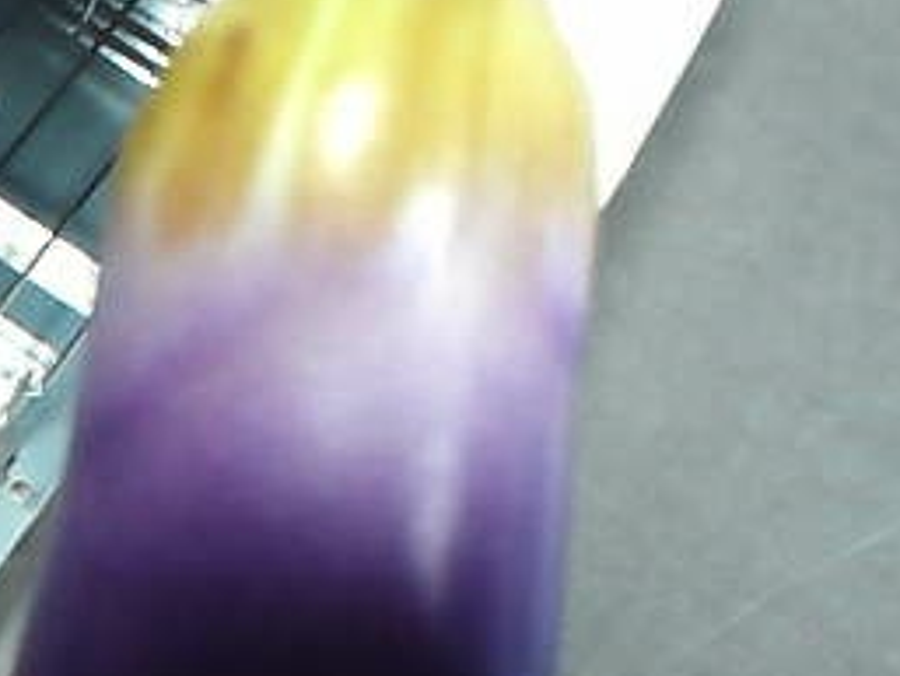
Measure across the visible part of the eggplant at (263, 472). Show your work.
Real size ~ 3.3 cm
Edges: (71, 459), (564, 494)
Size in the image = sqrt((564 - 71)**2 + (494 - 459)**2) = 494 px
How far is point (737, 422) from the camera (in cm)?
55.7
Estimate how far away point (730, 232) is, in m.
0.593
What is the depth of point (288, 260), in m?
0.099
